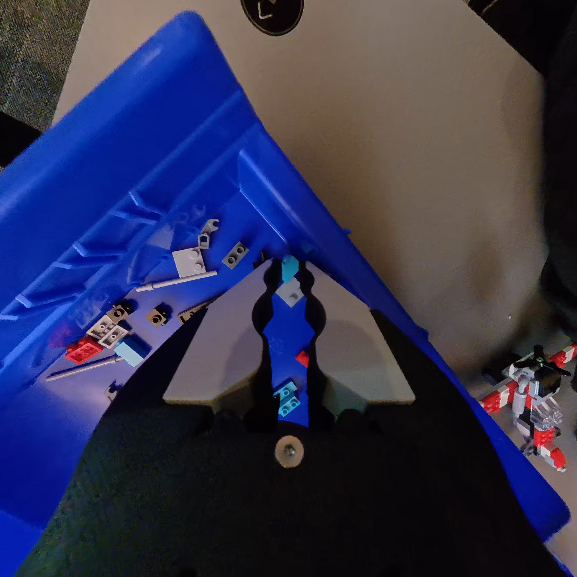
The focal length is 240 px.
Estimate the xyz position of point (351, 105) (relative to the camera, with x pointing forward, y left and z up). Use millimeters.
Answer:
(152, -40, 115)

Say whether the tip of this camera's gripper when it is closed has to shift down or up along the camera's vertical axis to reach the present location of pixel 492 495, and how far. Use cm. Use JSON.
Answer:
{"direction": "down", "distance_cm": 5.7}

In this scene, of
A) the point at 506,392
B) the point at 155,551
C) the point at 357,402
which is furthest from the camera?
the point at 506,392

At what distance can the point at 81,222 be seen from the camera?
69 mm

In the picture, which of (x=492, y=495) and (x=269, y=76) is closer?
(x=492, y=495)

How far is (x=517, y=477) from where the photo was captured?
117 millimetres

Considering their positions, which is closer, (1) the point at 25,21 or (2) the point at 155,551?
(2) the point at 155,551

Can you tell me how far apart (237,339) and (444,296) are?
0.587ft

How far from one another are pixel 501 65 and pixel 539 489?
0.248 meters

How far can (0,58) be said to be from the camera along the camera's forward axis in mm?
697

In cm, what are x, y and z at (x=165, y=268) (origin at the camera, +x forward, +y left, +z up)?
(14.9, 7.6, 1.2)

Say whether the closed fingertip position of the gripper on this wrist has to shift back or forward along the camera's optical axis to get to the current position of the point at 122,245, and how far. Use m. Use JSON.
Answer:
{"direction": "back", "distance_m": 0.057}

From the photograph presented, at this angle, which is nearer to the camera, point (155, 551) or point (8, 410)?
point (155, 551)

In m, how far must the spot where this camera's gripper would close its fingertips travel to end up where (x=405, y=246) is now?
0.091

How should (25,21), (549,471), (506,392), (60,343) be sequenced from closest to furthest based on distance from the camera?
(60,343)
(506,392)
(549,471)
(25,21)

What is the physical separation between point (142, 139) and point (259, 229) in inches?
3.71

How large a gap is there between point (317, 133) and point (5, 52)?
1.152m

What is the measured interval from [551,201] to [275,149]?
0.210 metres

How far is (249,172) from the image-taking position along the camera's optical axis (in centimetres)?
11.0

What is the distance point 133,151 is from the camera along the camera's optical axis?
6.2 cm

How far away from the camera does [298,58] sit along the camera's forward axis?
0.142 meters

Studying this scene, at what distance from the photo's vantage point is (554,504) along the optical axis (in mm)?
108

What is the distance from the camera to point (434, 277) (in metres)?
0.187

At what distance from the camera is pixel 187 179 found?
0.302 feet

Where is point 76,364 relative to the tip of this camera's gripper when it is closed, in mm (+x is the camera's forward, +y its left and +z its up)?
(1, 135, -65)

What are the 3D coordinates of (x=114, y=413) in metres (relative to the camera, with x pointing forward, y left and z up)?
(0.061, 0.044, -0.032)

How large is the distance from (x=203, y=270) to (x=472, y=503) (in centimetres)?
14.6
